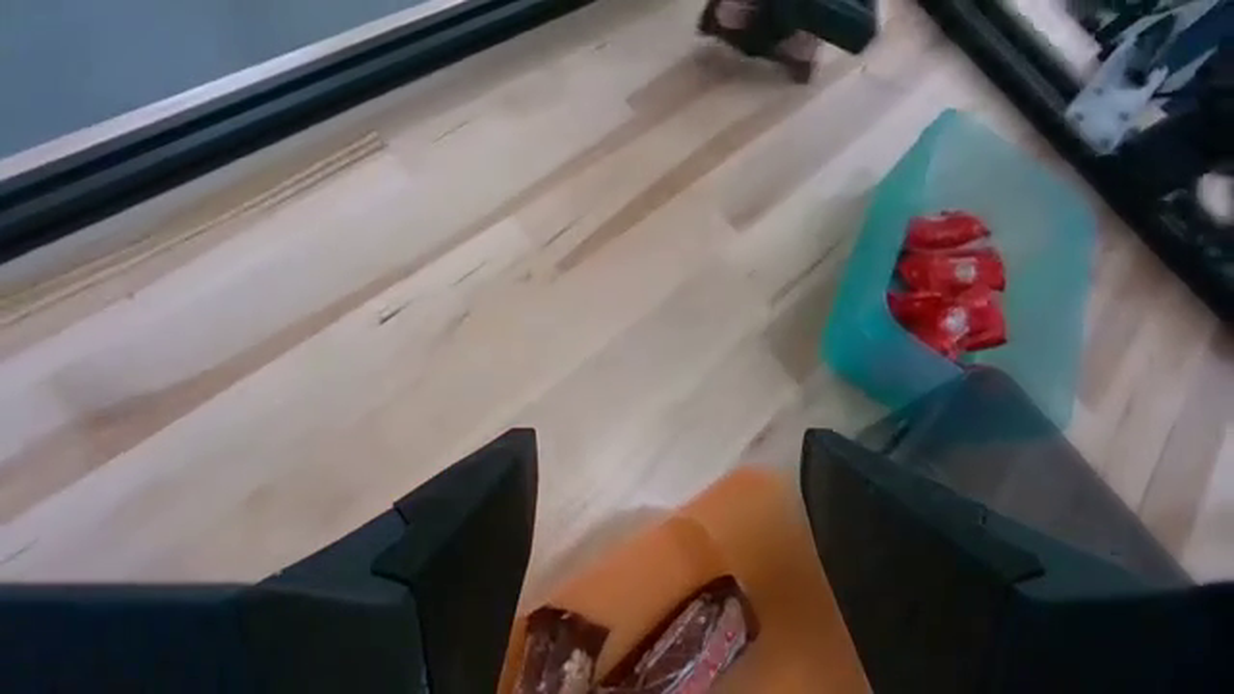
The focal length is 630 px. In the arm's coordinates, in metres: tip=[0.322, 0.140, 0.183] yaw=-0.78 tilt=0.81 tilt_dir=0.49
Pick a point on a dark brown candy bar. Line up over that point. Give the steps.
Dark brown candy bar: pixel (563, 646)
Where the gripper would land: (514, 563)
Error right in the picture ≈ 0.019 m
Error up in the picture ≈ -0.033 m
Picture right, in the arm's axes = (cos(yaw), sin(yaw)) = (cos(-0.78), sin(-0.78)) = (0.711, -0.703)
Picture up, in the arm's axes = (-sin(yaw), cos(yaw)) = (0.703, 0.711)
Move = error right × picture right + error up × picture up = 0.019 × (0.711, -0.703) + (-0.033) × (0.703, 0.711) = (-0.010, -0.037) m
Target = tip + move = (0.322, 0.140) + (-0.010, -0.037) = (0.312, 0.103) m
Length of the move = √((-0.010)² + (-0.037)²) = 0.038 m
Lined up to begin with (within 0.02 m)? 0.038 ≥ 0.02, so no
